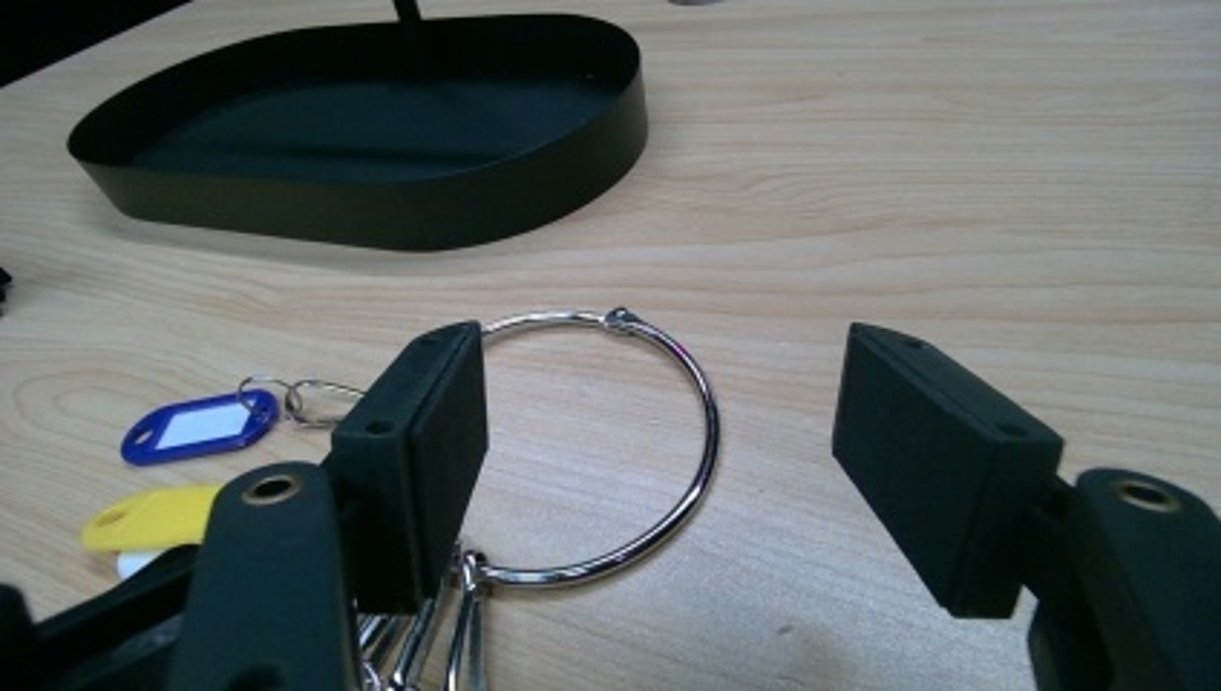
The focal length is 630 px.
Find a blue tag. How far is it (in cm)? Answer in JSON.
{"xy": [208, 424], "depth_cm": 18.1}
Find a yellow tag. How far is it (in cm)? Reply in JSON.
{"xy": [159, 519], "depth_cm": 15.5}
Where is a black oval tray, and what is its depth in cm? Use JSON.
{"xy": [404, 136], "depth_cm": 30.7}
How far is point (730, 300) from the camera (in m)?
0.190
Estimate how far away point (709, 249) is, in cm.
20.8
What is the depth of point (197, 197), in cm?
25.8
